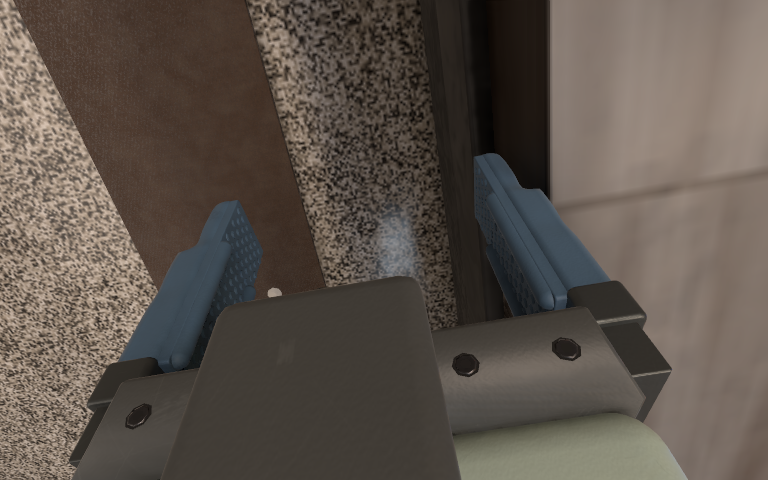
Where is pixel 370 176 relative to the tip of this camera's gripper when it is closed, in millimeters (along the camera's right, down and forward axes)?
(-24, -143, 777)

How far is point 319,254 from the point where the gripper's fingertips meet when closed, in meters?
0.878

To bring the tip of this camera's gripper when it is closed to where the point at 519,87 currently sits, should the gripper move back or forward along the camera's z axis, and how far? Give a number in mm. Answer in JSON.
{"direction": "back", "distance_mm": 26}

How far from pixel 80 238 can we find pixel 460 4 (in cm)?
116.8

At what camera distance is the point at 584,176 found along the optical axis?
0.400 feet

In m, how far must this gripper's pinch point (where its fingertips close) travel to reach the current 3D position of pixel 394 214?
0.822

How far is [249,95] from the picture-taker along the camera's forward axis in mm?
834

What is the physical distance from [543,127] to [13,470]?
200.4cm

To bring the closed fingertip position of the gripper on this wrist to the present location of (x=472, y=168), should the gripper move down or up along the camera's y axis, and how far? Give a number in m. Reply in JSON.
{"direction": "up", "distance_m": 0.021}

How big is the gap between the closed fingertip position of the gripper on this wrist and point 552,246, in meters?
0.080

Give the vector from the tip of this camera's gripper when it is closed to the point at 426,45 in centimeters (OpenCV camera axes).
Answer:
(9.9, -39.6, 64.1)

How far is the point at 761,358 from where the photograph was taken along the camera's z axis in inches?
6.10

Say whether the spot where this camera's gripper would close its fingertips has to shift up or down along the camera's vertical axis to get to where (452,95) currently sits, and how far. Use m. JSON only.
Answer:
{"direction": "up", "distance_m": 0.063}

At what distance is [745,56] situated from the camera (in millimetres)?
109

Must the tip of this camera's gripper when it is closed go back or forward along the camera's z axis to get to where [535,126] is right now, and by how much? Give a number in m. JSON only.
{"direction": "back", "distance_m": 0.034}

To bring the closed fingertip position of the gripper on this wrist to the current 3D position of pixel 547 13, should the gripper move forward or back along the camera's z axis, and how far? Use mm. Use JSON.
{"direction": "back", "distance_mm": 54}

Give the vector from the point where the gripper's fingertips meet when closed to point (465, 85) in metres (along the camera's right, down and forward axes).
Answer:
(0.045, -0.055, 0.010)

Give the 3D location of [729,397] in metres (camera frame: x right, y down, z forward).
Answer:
(0.149, 0.068, 0.164)

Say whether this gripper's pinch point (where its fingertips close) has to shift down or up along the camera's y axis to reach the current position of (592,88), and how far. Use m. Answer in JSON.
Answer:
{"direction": "up", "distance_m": 0.031}

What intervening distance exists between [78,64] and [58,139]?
194mm
